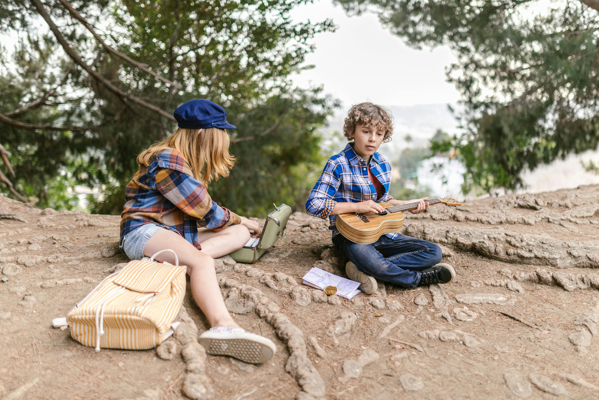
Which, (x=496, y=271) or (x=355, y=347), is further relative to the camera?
(x=496, y=271)

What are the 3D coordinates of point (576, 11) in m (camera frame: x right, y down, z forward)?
(3.77, -2.56, 5.05)

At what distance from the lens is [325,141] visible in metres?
11.6

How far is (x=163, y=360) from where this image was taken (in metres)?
1.79

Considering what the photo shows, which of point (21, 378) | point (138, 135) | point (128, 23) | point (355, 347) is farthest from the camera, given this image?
point (138, 135)

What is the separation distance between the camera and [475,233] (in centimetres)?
325

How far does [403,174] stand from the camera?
13.7 meters

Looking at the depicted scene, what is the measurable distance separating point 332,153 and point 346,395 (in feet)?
39.5

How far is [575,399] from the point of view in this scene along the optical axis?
1.72m

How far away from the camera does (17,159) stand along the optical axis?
231 inches

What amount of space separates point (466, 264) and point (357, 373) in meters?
1.69

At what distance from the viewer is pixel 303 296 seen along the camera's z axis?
2434mm

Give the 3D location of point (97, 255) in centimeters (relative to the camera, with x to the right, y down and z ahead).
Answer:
(-157, 43, 290)

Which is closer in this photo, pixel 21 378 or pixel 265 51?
pixel 21 378

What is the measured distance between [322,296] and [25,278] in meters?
2.01

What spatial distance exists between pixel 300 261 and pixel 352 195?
0.72 metres

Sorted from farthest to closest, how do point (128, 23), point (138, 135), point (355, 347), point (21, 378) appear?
point (138, 135)
point (128, 23)
point (355, 347)
point (21, 378)

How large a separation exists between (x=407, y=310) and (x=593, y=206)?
2.97 metres

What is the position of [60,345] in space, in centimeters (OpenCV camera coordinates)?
(-120, 73, 186)

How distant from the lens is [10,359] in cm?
175

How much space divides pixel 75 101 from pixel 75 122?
374 mm

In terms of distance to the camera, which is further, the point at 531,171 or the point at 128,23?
the point at 531,171

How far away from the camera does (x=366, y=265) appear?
2.54 metres
